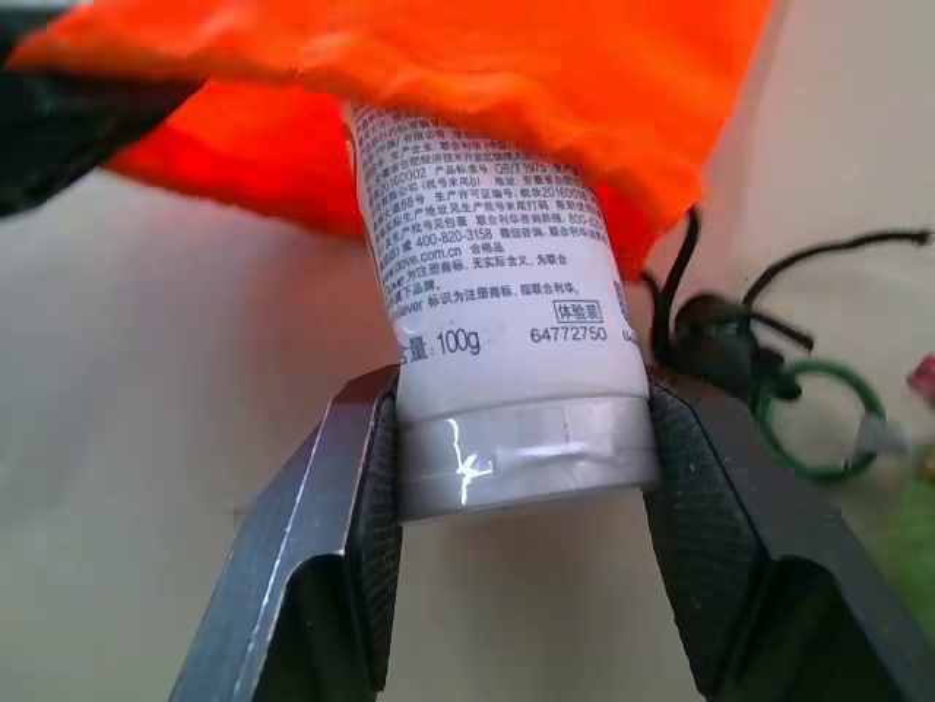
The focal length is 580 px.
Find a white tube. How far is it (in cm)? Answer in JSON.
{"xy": [491, 280], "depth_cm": 7.9}
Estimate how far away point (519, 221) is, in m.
0.083
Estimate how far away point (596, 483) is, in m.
0.070
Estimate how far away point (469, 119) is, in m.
0.085
